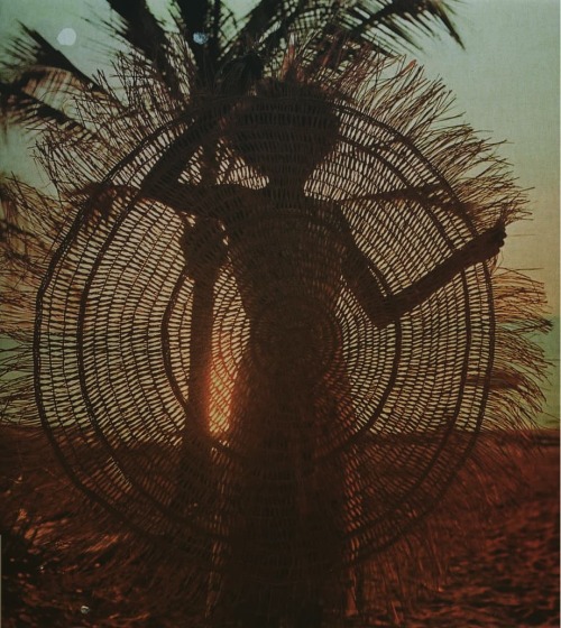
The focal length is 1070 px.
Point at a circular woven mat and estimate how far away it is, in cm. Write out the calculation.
Pixel: (265, 343)
Endpoints: (198, 562), (339, 104)
Apparent size = sqrt((339 - 198)**2 + (562 - 104)**2) = 479 px
Real size ~ 102.0 cm
Distance from the camera = focal length * real size / apparent size = 1070 * 102.0 / 479 = 227.8 cm
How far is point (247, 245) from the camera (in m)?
2.28
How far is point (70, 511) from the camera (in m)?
2.29
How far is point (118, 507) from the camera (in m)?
2.28
